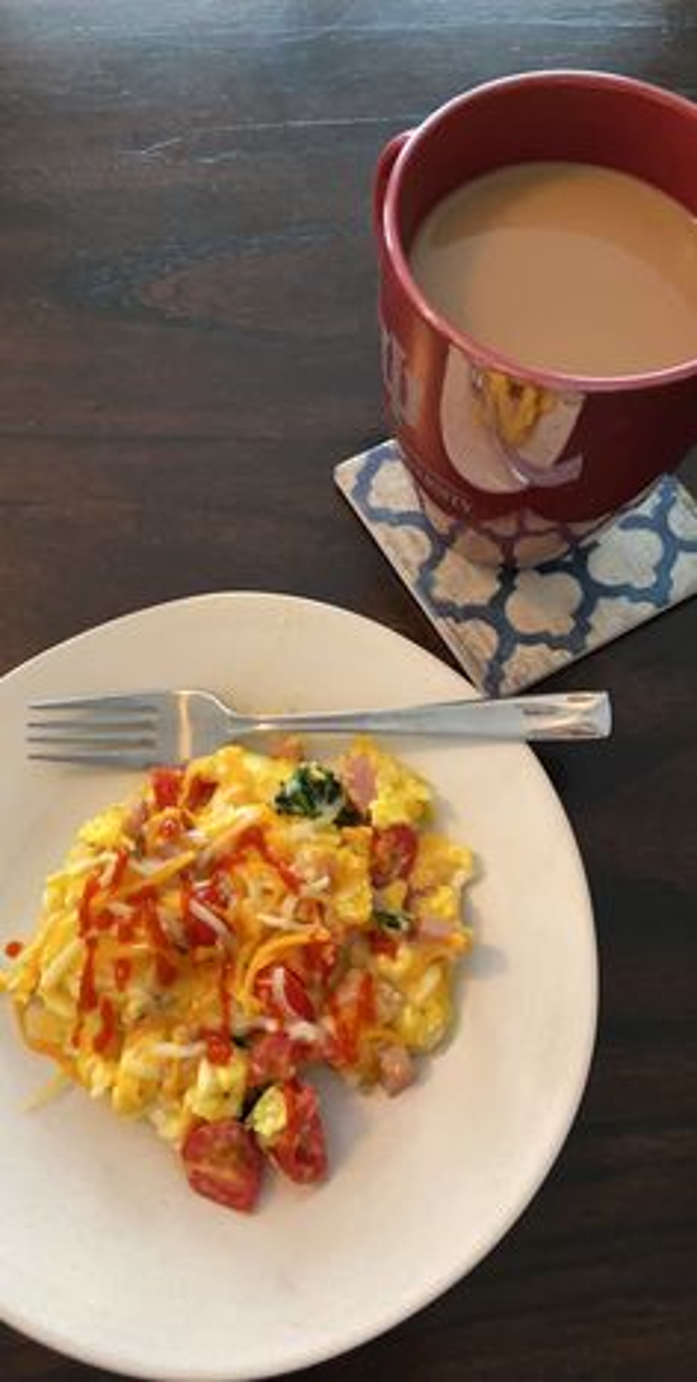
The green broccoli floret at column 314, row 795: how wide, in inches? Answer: 0.6
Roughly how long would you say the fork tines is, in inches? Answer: 1.6
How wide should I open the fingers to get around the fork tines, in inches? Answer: 0.8
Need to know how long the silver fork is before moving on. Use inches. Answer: 7.5
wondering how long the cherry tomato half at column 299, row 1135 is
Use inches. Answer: 1.2
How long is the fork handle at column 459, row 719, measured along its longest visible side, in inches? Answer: 4.8
